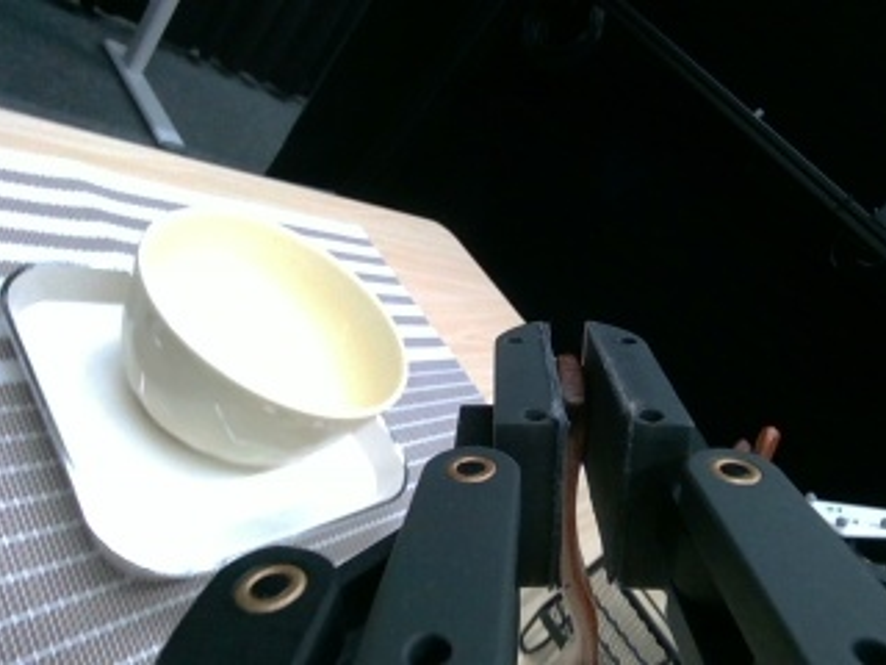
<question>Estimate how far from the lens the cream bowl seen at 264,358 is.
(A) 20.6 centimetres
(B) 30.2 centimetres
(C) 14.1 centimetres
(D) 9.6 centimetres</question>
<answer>B</answer>
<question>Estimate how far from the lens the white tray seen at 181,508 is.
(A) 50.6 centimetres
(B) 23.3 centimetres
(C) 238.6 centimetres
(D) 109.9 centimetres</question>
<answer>B</answer>
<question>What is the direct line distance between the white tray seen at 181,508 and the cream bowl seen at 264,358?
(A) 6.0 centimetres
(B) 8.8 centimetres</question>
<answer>B</answer>
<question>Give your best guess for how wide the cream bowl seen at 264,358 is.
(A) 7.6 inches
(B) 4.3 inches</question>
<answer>B</answer>
